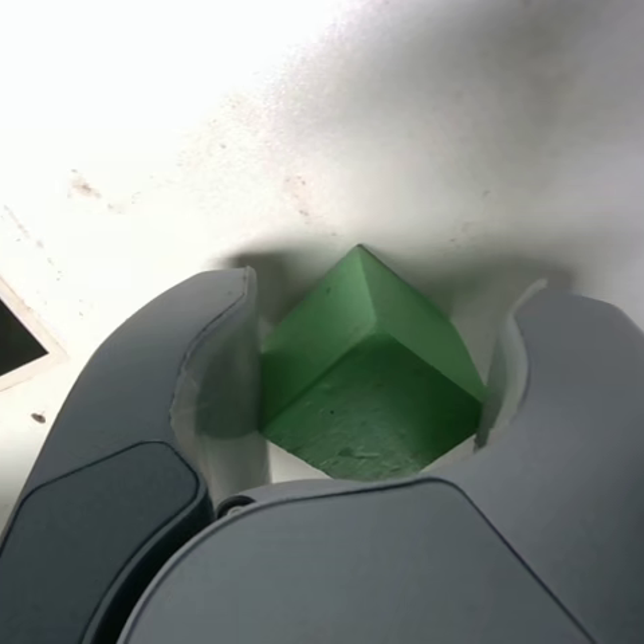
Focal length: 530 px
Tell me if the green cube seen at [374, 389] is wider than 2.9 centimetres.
Yes.
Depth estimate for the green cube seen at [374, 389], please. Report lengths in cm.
The depth is 10.9 centimetres.
